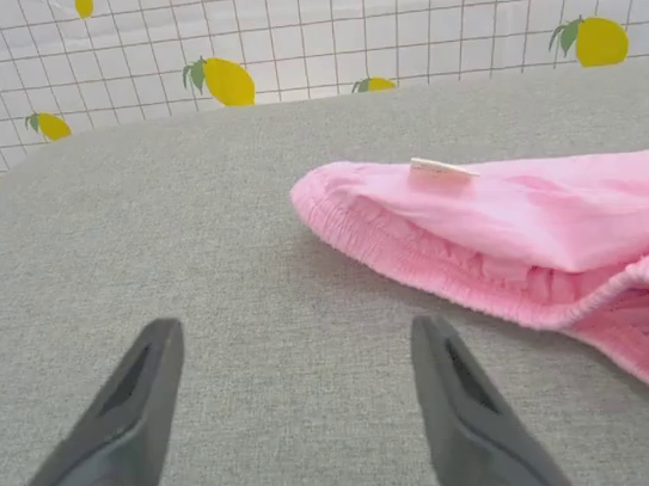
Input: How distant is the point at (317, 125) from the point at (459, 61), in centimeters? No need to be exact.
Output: Taking depth into account, the point at (459, 61) and the point at (317, 125) are 62cm apart.
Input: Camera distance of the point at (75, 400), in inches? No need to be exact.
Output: From the lens, the point at (75, 400) is about 10in away.
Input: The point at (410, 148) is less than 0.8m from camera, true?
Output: yes
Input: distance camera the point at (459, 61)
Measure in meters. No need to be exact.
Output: Measured from the camera, the point at (459, 61) is 0.99m away.
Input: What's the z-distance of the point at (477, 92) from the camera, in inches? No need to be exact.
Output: The distance from the camera to the point at (477, 92) is 18in.
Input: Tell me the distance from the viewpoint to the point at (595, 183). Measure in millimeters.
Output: In camera coordinates, the point at (595, 183) has a depth of 245mm.
